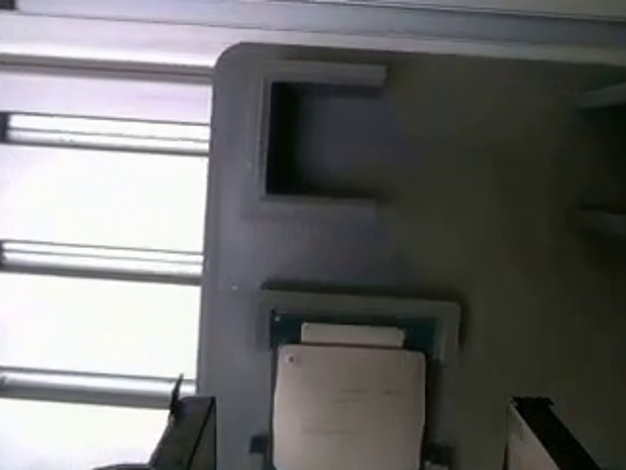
Measured in 3D, the distance from the surface at column 480, row 449 to the cpu located at column 346, row 414 is 5 centimetres.
In the real scene, the surface at column 294, row 138 and the surface at column 360, row 225 are separated by 3 centimetres, point to point.
The distance between the lens and the surface at column 205, row 186 is 23 centimetres.
